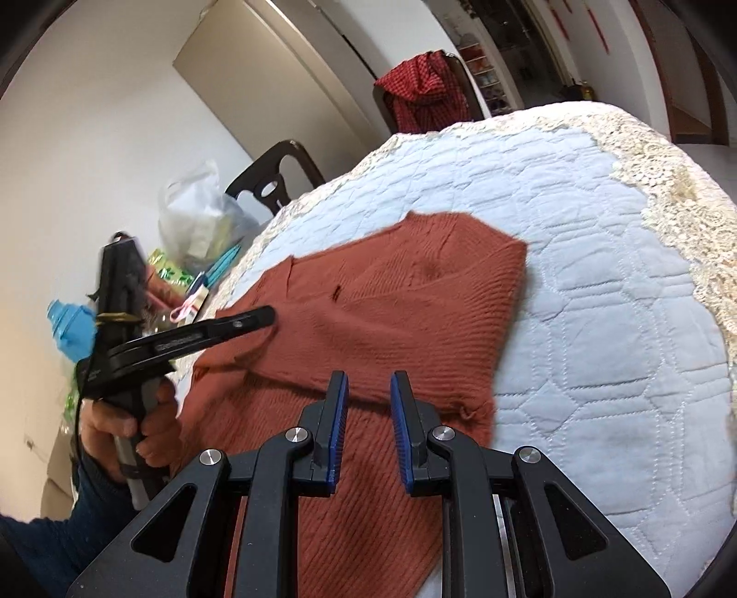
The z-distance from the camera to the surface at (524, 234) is 0.179 m.
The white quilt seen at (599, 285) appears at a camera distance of 0.120 m.
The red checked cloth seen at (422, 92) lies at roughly 0.696 m from the camera.
